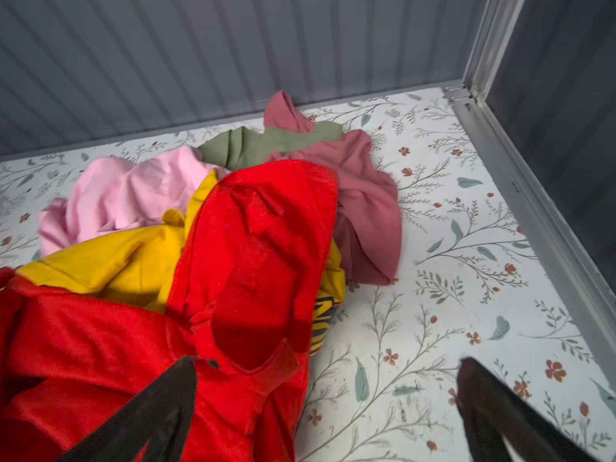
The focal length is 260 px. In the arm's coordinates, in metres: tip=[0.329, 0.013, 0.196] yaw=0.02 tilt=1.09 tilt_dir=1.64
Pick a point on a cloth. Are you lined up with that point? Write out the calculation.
Cloth: pixel (94, 346)
Where the gripper would land if lowered straight down: (345, 402)
Error right in the image ≈ -0.204 m
Error up in the image ≈ 0.036 m
Image right, in the arm's axes = (cos(yaw), sin(yaw)) = (cos(0.02), sin(0.02)) = (1.000, 0.020)
Image up, in the arm's axes = (-sin(yaw), cos(yaw)) = (-0.020, 1.000)
Move = error right · image right + error up · image up = -0.204 · (1.000, 0.020) + 0.036 · (-0.020, 1.000) = (-0.205, 0.032) m
Target = tip + move = (0.329, 0.013) + (-0.205, 0.032) = (0.124, 0.045) m
Distance to move = √((-0.205)² + 0.032²) = 0.207 m
Lined up (within 0.02 m)? 0.207 ≥ 0.02, so no
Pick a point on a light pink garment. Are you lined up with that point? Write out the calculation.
Light pink garment: pixel (122, 194)
Where the gripper would land if lowered straight down: (345, 402)
Error right in the image ≈ -0.243 m
Error up in the image ≈ 0.188 m
Image right, in the arm's axes = (cos(yaw), sin(yaw)) = (cos(0.02), sin(0.02)) = (1.000, 0.020)
Image up, in the arm's axes = (-sin(yaw), cos(yaw)) = (-0.020, 1.000)
Move = error right · image right + error up · image up = -0.243 · (1.000, 0.020) + 0.188 · (-0.020, 1.000) = (-0.247, 0.183) m
Target = tip + move = (0.329, 0.013) + (-0.247, 0.183) = (0.082, 0.196) m
Distance to move = √((-0.247)² + 0.183²) = 0.307 m
Lined up (within 0.02 m)? 0.307 ≥ 0.02, so no
